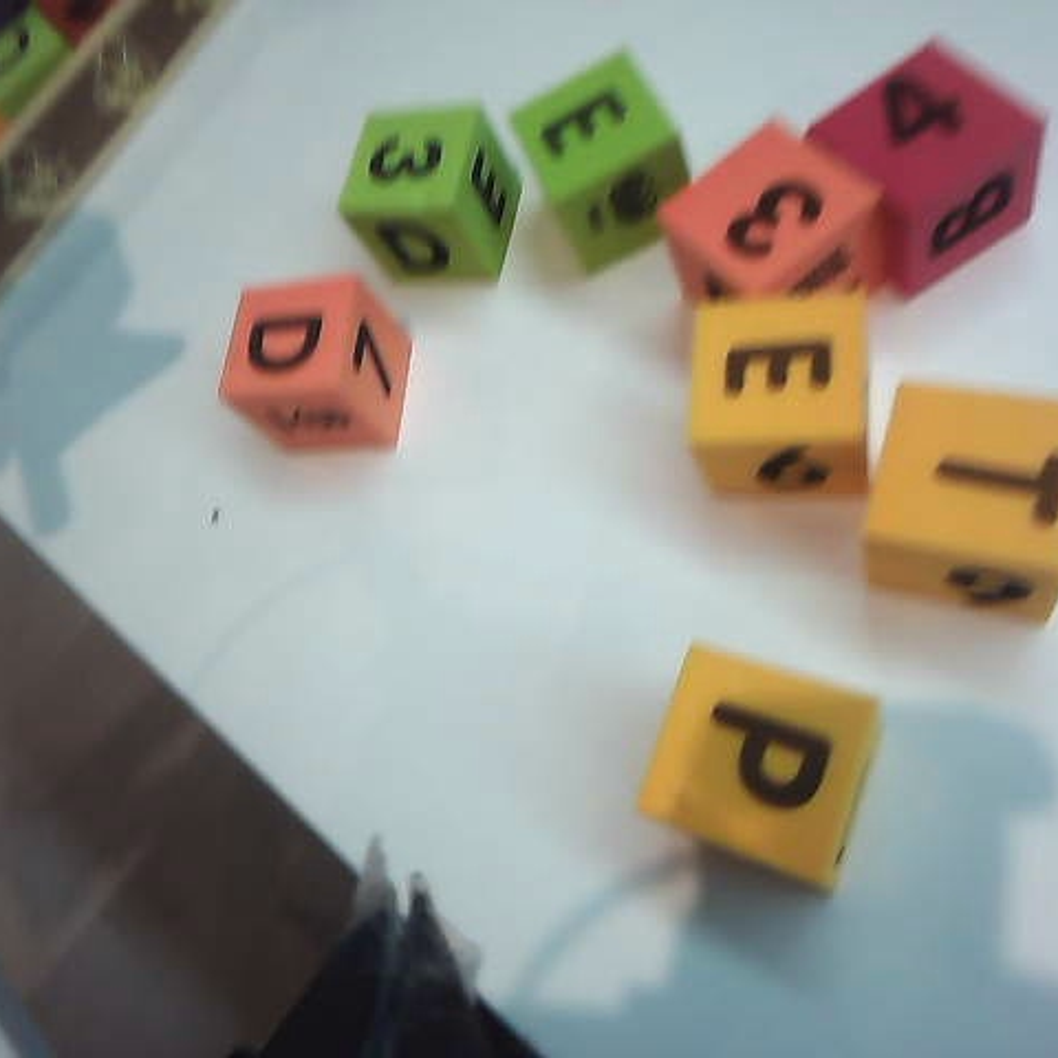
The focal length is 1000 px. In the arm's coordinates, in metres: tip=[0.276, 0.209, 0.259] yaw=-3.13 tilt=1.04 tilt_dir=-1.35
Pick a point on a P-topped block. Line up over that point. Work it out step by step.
P-topped block: pixel (761, 759)
Spot straight below the gripper: (732, 987)
Gap right in the image ~ 0.019 m
Gap up in the image ~ 0.053 m
Image right, in the arm's axes = (cos(yaw), sin(yaw)) = (cos(-3.13), sin(-3.13)) = (-1.000, -0.012)
Image up, in the arm's axes = (-sin(yaw), cos(yaw)) = (0.012, -1.000)
Move = gap right * image right + gap up * image up = 0.019 * (-1.000, -0.012) + 0.053 * (0.012, -1.000) = (-0.018, -0.053) m
New position = tip + move = (0.276, 0.209) + (-0.018, -0.053) = (0.258, 0.156) m
Length of the move = sqrt((-0.018)**2 + (-0.053)**2) = 0.056 m
Lined up already (within 0.02 m)? 0.056 >= 0.02, so no
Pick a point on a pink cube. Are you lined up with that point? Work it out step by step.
Pink cube: pixel (948, 144)
Spot straight below the gripper: (732, 987)
Gap right in the image ~ 0.095 m
Gap up in the image ~ 0.238 m
Image right, in the arm's axes = (cos(yaw), sin(yaw)) = (cos(-3.13), sin(-3.13)) = (-1.000, -0.012)
Image up, in the arm's axes = (-sin(yaw), cos(yaw)) = (0.012, -1.000)
Move = gap right * image right + gap up * image up = 0.095 * (-1.000, -0.012) + 0.238 * (0.012, -1.000) = (-0.092, -0.239) m
New position = tip + move = (0.276, 0.209) + (-0.092, -0.239) = (0.184, -0.030) m
Length of the move = sqrt((-0.092)**2 + (-0.239)**2) = 0.256 m
Lined up (within 0.02 m)? 0.256 >= 0.02, so no
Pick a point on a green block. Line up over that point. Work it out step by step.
Green block: pixel (600, 142)
Spot straight below the gripper: (732, 987)
Gap right in the image ~ -0.015 m
Gap up in the image ~ 0.276 m
Image right, in the arm's axes = (cos(yaw), sin(yaw)) = (cos(-3.13), sin(-3.13)) = (-1.000, -0.012)
Image up, in the arm's axes = (-sin(yaw), cos(yaw)) = (0.012, -1.000)
Move = gap right * image right + gap up * image up = -0.015 * (-1.000, -0.012) + 0.276 * (0.012, -1.000) = (0.018, -0.276) m
New position = tip + move = (0.276, 0.209) + (0.018, -0.276) = (0.294, -0.067) m
Length of the move = sqrt(0.018**2 + (-0.276)**2) = 0.277 m
Lined up already (within 0.02 m)? 0.277 >= 0.02, so no
